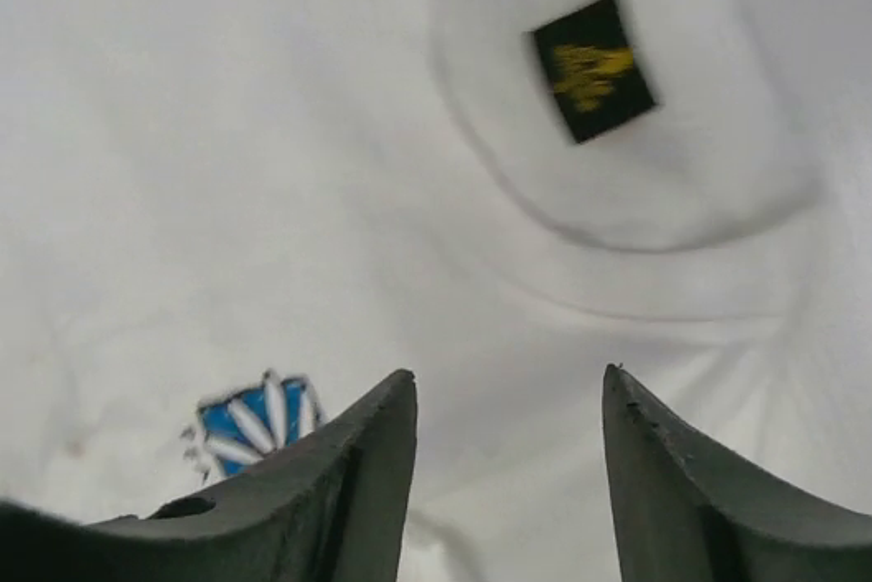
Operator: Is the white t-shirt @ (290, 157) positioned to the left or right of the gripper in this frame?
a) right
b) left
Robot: b) left
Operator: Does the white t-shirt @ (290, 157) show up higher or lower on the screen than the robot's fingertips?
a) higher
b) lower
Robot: a) higher
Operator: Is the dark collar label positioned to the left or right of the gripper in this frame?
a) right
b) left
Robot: a) right
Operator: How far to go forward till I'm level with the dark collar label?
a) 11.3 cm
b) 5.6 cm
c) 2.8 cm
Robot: a) 11.3 cm
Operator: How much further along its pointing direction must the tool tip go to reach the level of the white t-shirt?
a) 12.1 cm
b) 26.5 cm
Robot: a) 12.1 cm
